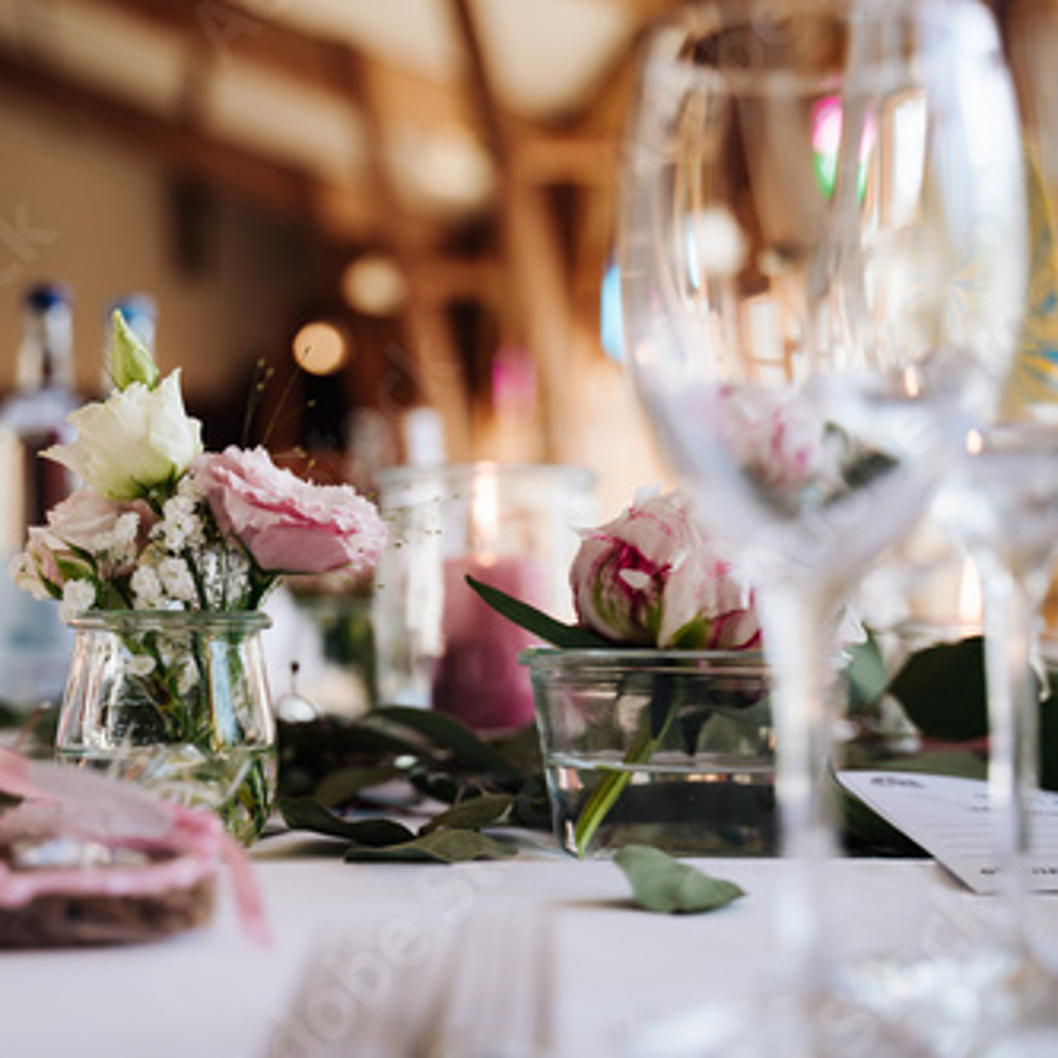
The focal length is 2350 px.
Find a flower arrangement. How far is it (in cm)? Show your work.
Location: (179, 589)
Edge pixels: (115, 316), (192, 805)
Apparent size = √((192 − 115)² + (805 − 316)²) = 495 px
Real size ≈ 17.1 cm
Depth = focal length × real size / apparent size = 2350 × 17.1 / 495 = 81.2 cm
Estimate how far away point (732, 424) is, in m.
0.598
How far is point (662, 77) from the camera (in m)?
0.621
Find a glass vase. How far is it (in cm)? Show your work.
Location: (656, 751)
Edge pixels: (535, 700), (770, 789)
Apparent size = √((770 − 535)² + (789 − 700)²) = 251 px
Real size ≈ 8.6 cm
Depth = focal length × real size / apparent size = 2350 × 8.6 / 251 = 80.5 cm
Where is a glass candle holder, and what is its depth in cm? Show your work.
Location: (490, 551)
Edge pixels: (430, 706), (509, 465)
Apparent size = √((509 − 430)² + (706 − 465)²) = 254 px
Real size ≈ 11.6 cm
Depth = focal length × real size / apparent size = 2350 × 11.6 / 254 = 107.3 cm
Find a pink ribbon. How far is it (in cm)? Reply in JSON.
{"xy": [115, 814], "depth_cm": 67.2}
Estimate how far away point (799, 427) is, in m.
0.597
